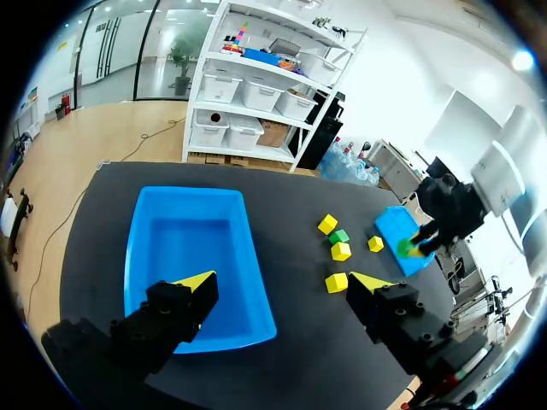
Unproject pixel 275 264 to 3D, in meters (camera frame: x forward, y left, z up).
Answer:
(0.311, 0.011, -0.099)

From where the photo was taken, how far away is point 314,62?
1.087 m

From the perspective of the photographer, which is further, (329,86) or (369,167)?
(369,167)

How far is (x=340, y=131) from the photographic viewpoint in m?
2.206

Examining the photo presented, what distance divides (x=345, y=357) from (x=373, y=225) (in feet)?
1.380

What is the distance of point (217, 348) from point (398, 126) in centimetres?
333.8

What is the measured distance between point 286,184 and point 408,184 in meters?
2.878

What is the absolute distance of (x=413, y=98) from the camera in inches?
75.72

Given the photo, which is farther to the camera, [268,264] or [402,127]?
[402,127]

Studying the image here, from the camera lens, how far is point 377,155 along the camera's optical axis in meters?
2.717

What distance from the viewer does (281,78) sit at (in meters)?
1.467

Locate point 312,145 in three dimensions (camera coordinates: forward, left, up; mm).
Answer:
(1853, -330, 688)

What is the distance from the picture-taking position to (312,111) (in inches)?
64.11

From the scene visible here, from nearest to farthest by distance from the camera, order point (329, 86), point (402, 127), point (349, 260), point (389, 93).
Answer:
point (349, 260), point (329, 86), point (389, 93), point (402, 127)

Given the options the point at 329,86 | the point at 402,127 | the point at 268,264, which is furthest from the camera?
the point at 402,127

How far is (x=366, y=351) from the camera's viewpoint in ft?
0.787

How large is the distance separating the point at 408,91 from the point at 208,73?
278.6 centimetres

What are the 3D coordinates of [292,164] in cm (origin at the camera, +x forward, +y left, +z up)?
(188.4, -11.5, 47.6)

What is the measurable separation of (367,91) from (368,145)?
75.9 centimetres

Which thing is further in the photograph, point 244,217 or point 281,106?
point 281,106

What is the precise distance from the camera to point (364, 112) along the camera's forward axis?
2030 millimetres

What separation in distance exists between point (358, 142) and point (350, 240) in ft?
8.012

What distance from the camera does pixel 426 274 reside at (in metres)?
0.490
